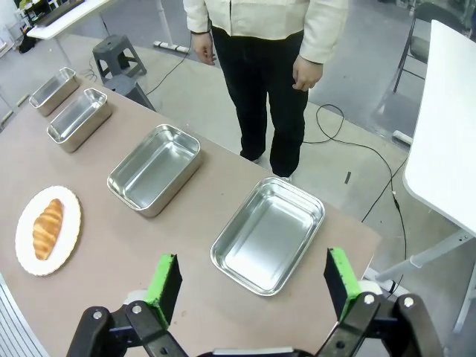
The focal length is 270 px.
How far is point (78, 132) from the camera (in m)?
0.60
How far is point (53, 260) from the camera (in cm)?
46.5
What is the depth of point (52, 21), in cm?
121.6
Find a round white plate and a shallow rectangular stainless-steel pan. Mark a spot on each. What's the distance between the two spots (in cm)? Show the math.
Round white plate: pixel (37, 267), depth ≈ 45.7 cm
Shallow rectangular stainless-steel pan: pixel (262, 245), depth ≈ 46.7 cm
Gap across the image ≈ 49.5 cm
Depth gap = 46.7 − 45.7 = 1.0 cm
Total distance = √(gap across the image² + depth gap²) = √(49.5² + 1.0²) = 49.5 cm
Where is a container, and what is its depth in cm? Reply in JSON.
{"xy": [60, 130], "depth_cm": 65.3}
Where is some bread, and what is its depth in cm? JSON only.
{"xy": [47, 227], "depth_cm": 47.4}
